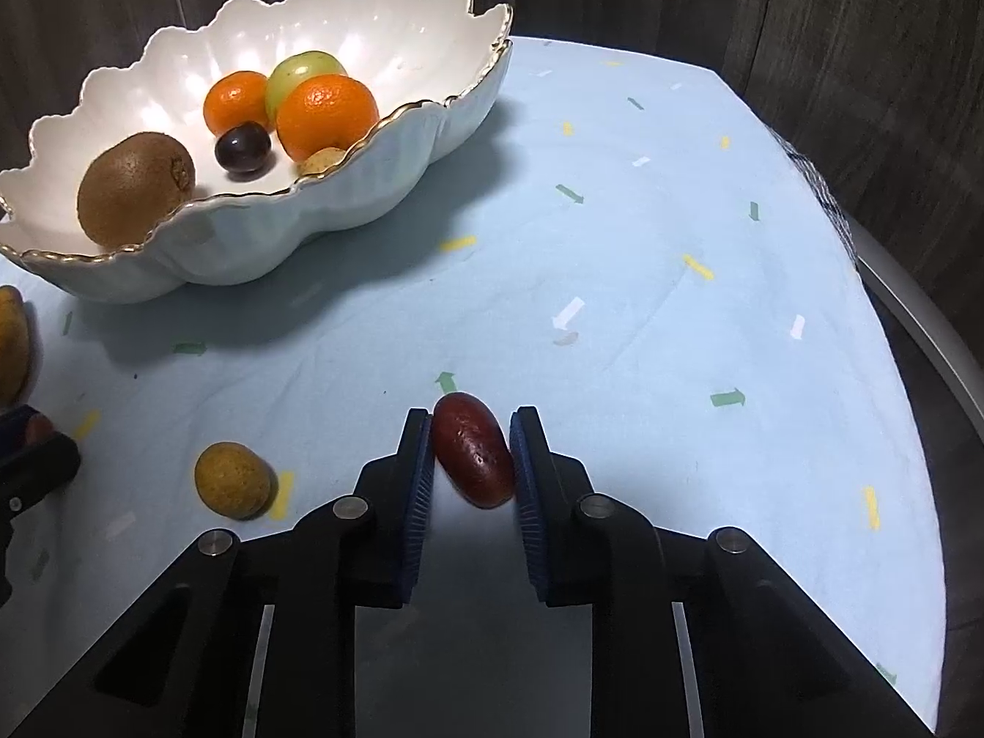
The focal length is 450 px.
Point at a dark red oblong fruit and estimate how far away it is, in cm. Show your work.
Position in the image: (470, 445)
Edge pixels: (439, 398), (507, 500)
Size in pixels = √((507 − 439)² + (500 − 398)²) = 123 px
Real size ≈ 3.3 cm
Depth = focal length × real size / size in pixels = 450 × 3.3 / 123 = 12.1 cm
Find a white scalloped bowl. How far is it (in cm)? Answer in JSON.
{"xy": [433, 64], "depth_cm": 23.6}
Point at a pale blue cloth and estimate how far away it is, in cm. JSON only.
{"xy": [315, 366], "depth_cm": 14.3}
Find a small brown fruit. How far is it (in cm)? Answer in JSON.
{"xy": [234, 481], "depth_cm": 10.2}
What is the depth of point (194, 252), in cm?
10.6
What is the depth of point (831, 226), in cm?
17.2
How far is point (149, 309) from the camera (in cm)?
15.9
